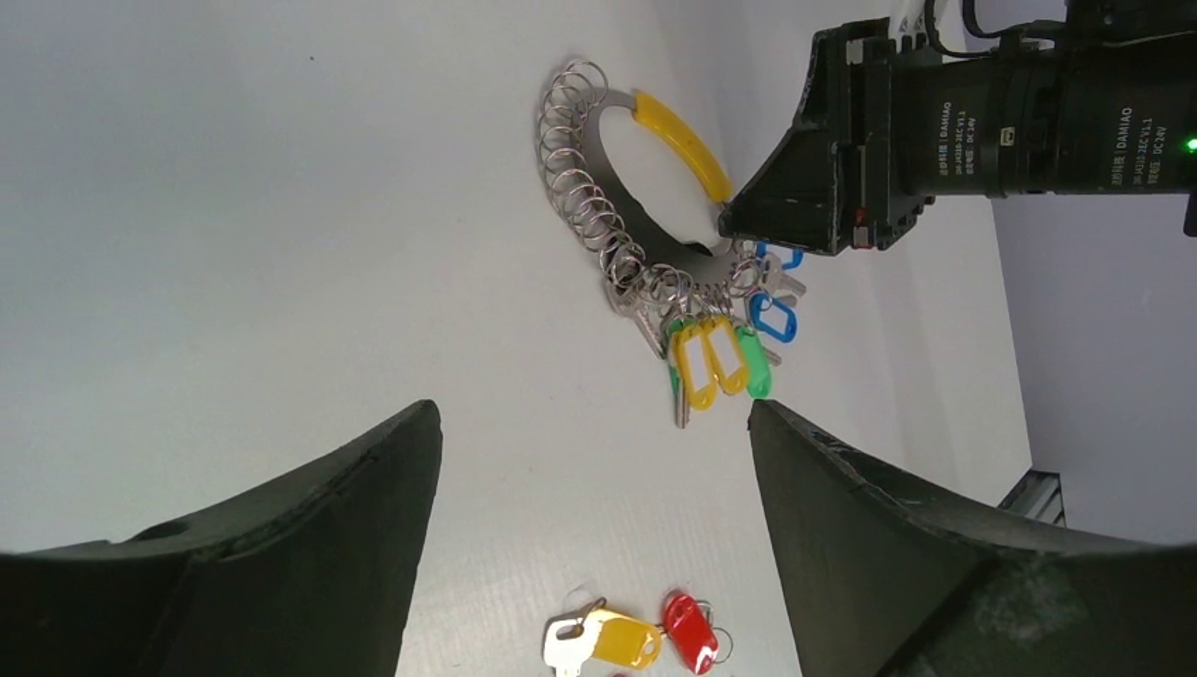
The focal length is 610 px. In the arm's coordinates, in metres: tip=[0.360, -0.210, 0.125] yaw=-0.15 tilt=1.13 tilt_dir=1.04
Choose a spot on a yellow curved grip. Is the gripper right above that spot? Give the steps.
Yellow curved grip: pixel (654, 116)
Where the gripper would land: (416, 414)
Offset right in the image ≈ 0.126 m
Offset up in the image ≈ 0.160 m
Image right, in the arm's axes = (cos(yaw), sin(yaw)) = (cos(-0.15), sin(-0.15)) = (0.989, -0.149)
Image up, in the arm's axes = (-sin(yaw), cos(yaw)) = (0.149, 0.989)
Move = offset right × image right + offset up × image up = 0.126 × (0.989, -0.149) + 0.160 × (0.149, 0.989) = (0.148, 0.139) m
New position = tip + move = (0.360, -0.210) + (0.148, 0.139) = (0.508, -0.071) m
Distance to move = √(0.148² + 0.139²) = 0.203 m
Lined up (within 0.02 m)? 0.203 ≥ 0.02, so no
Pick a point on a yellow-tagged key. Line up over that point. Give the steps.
Yellow-tagged key: pixel (729, 366)
Where the gripper would land: (416, 414)
Offset right in the image ≈ 0.183 m
Offset up in the image ≈ 0.027 m
Image right, in the arm's axes = (cos(yaw), sin(yaw)) = (cos(-0.15), sin(-0.15)) = (0.989, -0.149)
Image up, in the arm's axes = (-sin(yaw), cos(yaw)) = (0.149, 0.989)
Move = offset right × image right + offset up × image up = 0.183 × (0.989, -0.149) + 0.027 × (0.149, 0.989) = (0.185, -0.001) m
New position = tip + move = (0.360, -0.210) + (0.185, -0.001) = (0.545, -0.211) m
Distance to move = √(0.185² + (-0.001)²) = 0.185 m
Lined up before the move (within 0.02 m)? 0.185 ≥ 0.02, so no
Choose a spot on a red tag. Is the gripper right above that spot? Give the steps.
Red tag: pixel (688, 628)
Where the gripper would land: (416, 414)
Offset right in the image ≈ 0.148 m
Offset up in the image ≈ -0.112 m
Image right, in the arm's axes = (cos(yaw), sin(yaw)) = (cos(-0.15), sin(-0.15)) = (0.989, -0.149)
Image up, in the arm's axes = (-sin(yaw), cos(yaw)) = (0.149, 0.989)
Move = offset right × image right + offset up × image up = 0.148 × (0.989, -0.149) + (-0.112) × (0.149, 0.989) = (0.130, -0.133) m
New position = tip + move = (0.360, -0.210) + (0.130, -0.133) = (0.490, -0.343) m
Distance to move = √(0.130² + (-0.133)²) = 0.186 m
Lined up (within 0.02 m)? 0.186 ≥ 0.02, so no
